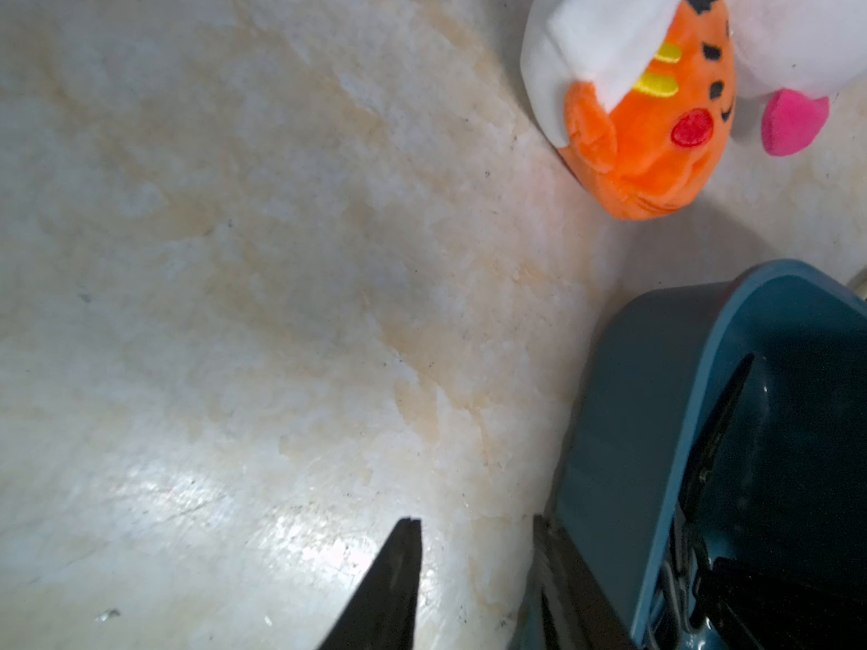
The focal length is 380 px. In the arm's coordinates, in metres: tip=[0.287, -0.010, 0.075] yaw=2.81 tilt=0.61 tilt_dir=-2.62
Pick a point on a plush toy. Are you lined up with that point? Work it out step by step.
Plush toy: pixel (626, 62)
Spot straight below the gripper: (418, 452)
Offset right in the picture ≈ 0.048 m
Offset up in the picture ≈ 0.122 m
Picture right, in the arm's axes = (cos(yaw), sin(yaw)) = (cos(2.81), sin(2.81)) = (-0.946, 0.326)
Picture up, in the arm's axes = (-sin(yaw), cos(yaw)) = (-0.326, -0.946)
Move = offset right * picture right + offset up * picture up = 0.048 * (-0.946, 0.326) + 0.122 * (-0.326, -0.946) = (-0.085, -0.100) m
New position = tip + move = (0.287, -0.010) + (-0.085, -0.100) = (0.202, -0.110) m
Distance to move = sqrt((-0.085)^2 + (-0.100)^2) = 0.131 m
Lined up (within 0.02 m)? 0.131 >= 0.02, so no
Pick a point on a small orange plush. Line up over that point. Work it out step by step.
Small orange plush: pixel (641, 153)
Spot straight below the gripper: (418, 452)
Offset right in the picture ≈ 0.062 m
Offset up in the picture ≈ 0.102 m
Picture right, in the arm's axes = (cos(yaw), sin(yaw)) = (cos(2.81), sin(2.81)) = (-0.946, 0.326)
Picture up, in the arm's axes = (-sin(yaw), cos(yaw)) = (-0.326, -0.946)
Move = offset right * picture right + offset up * picture up = 0.062 * (-0.946, 0.326) + 0.102 * (-0.326, -0.946) = (-0.092, -0.076) m
New position = tip + move = (0.287, -0.010) + (-0.092, -0.076) = (0.195, -0.086) m
Distance to move = sqrt((-0.092)^2 + (-0.076)^2) = 0.119 m
Lined up before the move (within 0.02 m)? 0.119 >= 0.02, so no
